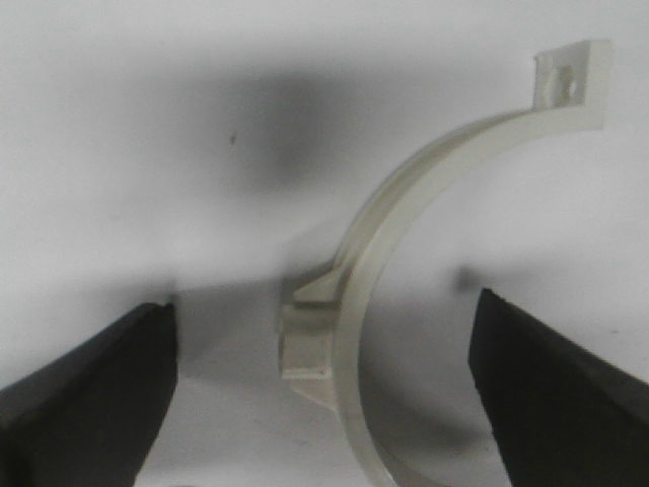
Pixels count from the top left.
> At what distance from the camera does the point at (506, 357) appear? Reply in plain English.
The depth at the point at (506, 357) is 10.3 cm.
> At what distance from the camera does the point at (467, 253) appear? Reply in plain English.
The depth at the point at (467, 253) is 14.3 cm.
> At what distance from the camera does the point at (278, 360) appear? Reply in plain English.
The depth at the point at (278, 360) is 13.0 cm.
